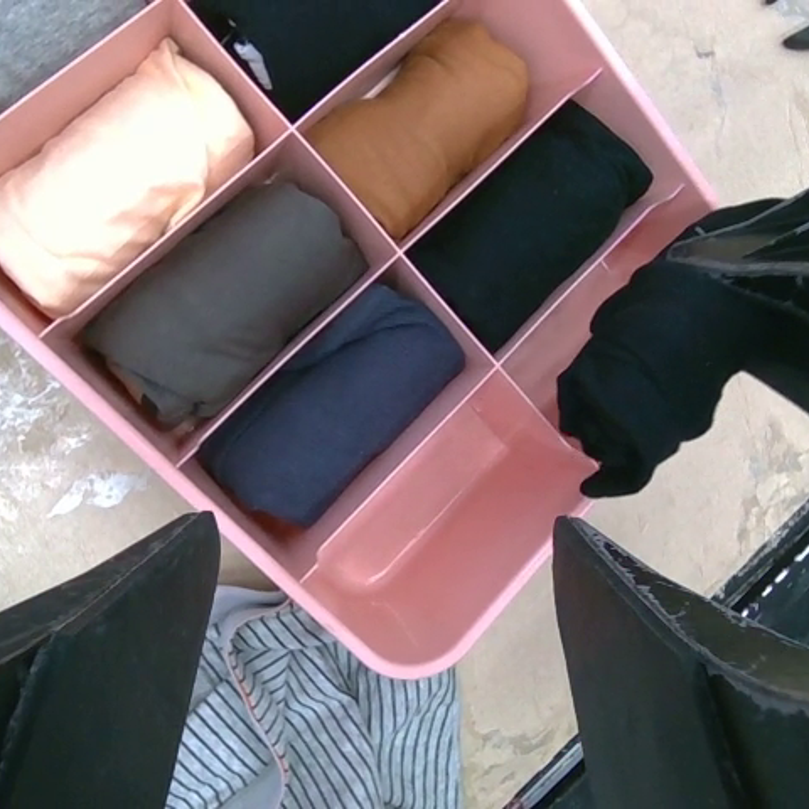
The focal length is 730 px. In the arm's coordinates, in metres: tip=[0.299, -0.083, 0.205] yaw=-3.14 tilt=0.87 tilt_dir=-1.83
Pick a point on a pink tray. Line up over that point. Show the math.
Pink tray: pixel (407, 568)
Going straight down, the gripper lands at: (290, 468)
Gap right in the image ≈ 0.062 m
Gap up in the image ≈ -0.053 m
Image right, in the arm's axes = (cos(yaw), sin(yaw)) = (cos(-3.14), sin(-3.14)) = (-1.000, -0.002)
Image up, in the arm's axes = (-sin(yaw), cos(yaw)) = (0.002, -1.000)
Move = gap right × image right + gap up × image up = 0.062 × (-1.000, -0.002) + (-0.053) × (0.002, -1.000) = (-0.062, 0.053) m
New position = tip + move = (0.299, -0.083) + (-0.062, 0.053) = (0.237, -0.030) m
Distance to move = √((-0.062)² + 0.053²) = 0.082 m
Lined up before moving (within 0.02 m)? 0.082 ≥ 0.02, so no
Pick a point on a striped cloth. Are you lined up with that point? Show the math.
Striped cloth: pixel (317, 733)
Going straight down, the gripper lands at: (290, 468)
Gap right in the image ≈ 0.021 m
Gap up in the image ≈ -0.129 m
Image right, in the arm's axes = (cos(yaw), sin(yaw)) = (cos(-3.14), sin(-3.14)) = (-1.000, -0.002)
Image up, in the arm's axes = (-sin(yaw), cos(yaw)) = (0.002, -1.000)
Move = gap right × image right + gap up × image up = 0.021 × (-1.000, -0.002) + (-0.129) × (0.002, -1.000) = (-0.021, 0.129) m
New position = tip + move = (0.299, -0.083) + (-0.021, 0.129) = (0.278, 0.046) m
Distance to move = √((-0.021)² + 0.129²) = 0.131 m
Lined up (within 0.02 m)? 0.131 ≥ 0.02, so no
